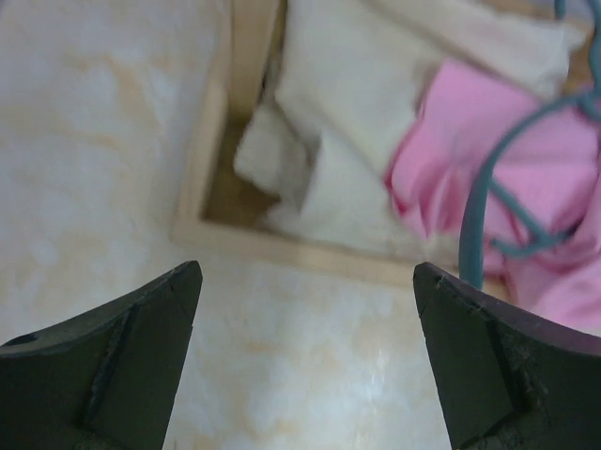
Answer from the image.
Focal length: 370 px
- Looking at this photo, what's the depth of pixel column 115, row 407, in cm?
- That's 8.5 centimetres.
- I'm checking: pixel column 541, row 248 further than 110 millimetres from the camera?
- Yes.
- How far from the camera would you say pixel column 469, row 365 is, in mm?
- About 99 millimetres from the camera.
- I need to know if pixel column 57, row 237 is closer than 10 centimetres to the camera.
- No.
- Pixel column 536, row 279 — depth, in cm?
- The depth is 20.1 centimetres.
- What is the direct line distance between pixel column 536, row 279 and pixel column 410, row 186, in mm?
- About 86 millimetres, straight-line.
